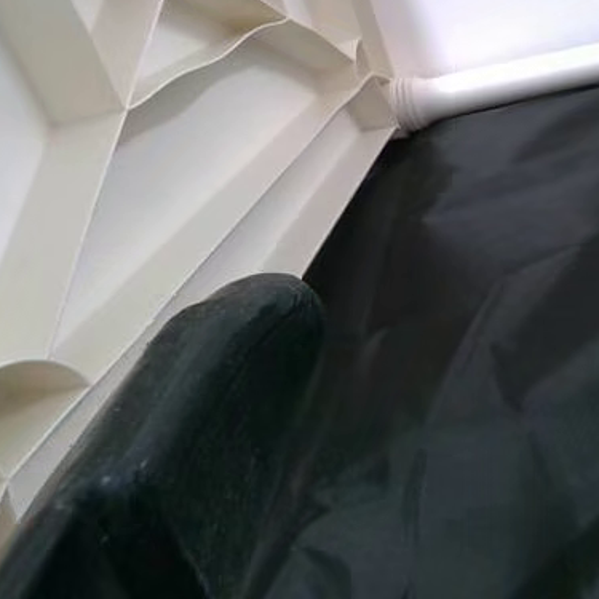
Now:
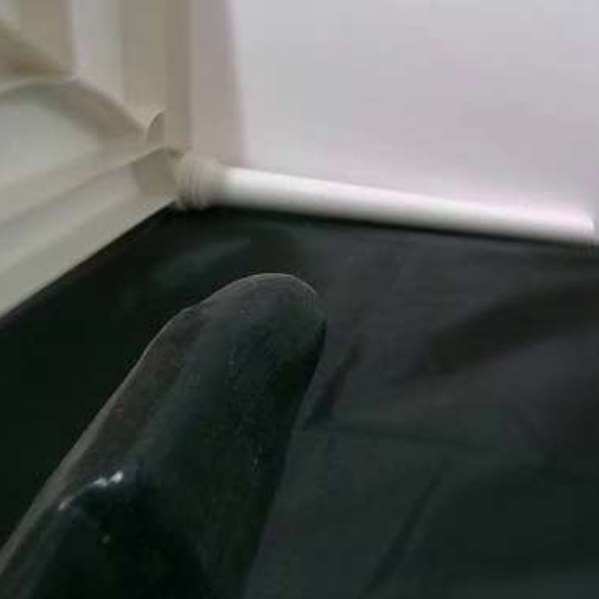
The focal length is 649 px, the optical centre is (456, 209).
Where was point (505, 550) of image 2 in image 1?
[549, 372]
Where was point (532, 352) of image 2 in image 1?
[543, 189]
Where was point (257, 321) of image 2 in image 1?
on the gripper
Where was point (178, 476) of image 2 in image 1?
on the gripper
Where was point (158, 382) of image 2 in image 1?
on the gripper
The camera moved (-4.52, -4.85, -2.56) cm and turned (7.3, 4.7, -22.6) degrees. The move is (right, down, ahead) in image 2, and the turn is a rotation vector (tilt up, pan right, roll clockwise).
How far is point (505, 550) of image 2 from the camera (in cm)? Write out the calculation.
Same point in image 1: (549, 372)
Lens distortion: small
Corrected for the turn = (549, 372) rotated by (-7.3, -4.7, 22.6) degrees = (411, 474)
Disparity in x = 411 - 505 = -94 px
Pixels from centre = 411 - 456 = -45 px
Depth = (focal length * move right - pixels from centre * move ahead) / disparity = (649 * (-4.52) - (-45) * (-2.56)) / (-94) = (-2933.48 - 115.2) / (-94) = -3048.68 / (-94) = 32.4 cm
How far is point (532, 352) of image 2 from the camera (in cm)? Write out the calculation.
Same point in image 1: (543, 189)
Lens distortion: small
Corrected for the turn = (543, 189) rotated by (-7.3, -4.7, 22.6) degrees = (476, 294)
Disparity in y = 294 - 352 = -58 px
Pixels from centre = 294 - 209 = 85 px
Depth = (focal length * move down - pixels from centre * move ahead) / disparity = (649 * (-4.85) - 85 * (-2.56)) / (-58) = (-3147.65 - (-217.6)) / (-58) = -2930.05 / (-58) = 50.5 cm
